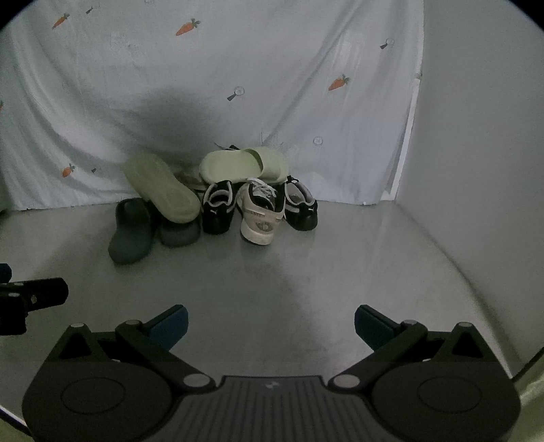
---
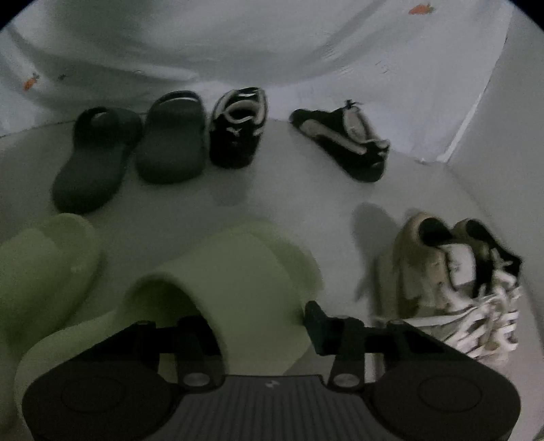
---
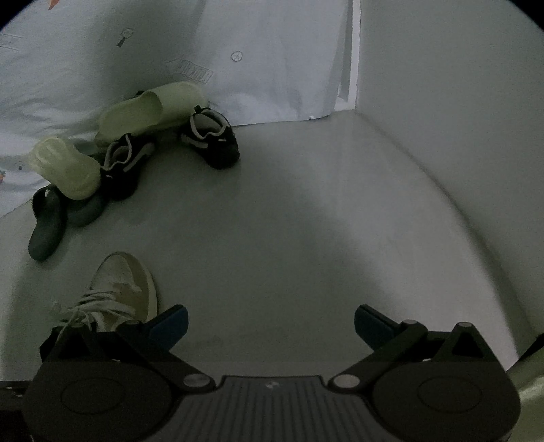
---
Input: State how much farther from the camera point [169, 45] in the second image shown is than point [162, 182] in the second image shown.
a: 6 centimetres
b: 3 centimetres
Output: a
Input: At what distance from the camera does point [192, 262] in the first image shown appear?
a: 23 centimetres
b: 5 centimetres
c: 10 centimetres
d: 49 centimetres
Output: d
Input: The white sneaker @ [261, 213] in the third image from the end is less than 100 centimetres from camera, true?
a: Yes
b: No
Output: a
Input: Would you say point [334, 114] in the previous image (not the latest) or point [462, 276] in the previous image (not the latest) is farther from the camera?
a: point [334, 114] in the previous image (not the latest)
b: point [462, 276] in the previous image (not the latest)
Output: a
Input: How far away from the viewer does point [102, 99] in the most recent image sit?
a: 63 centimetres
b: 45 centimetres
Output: b
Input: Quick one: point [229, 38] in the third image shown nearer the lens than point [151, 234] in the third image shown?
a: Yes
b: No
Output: b
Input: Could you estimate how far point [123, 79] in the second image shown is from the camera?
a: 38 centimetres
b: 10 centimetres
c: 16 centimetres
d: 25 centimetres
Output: a
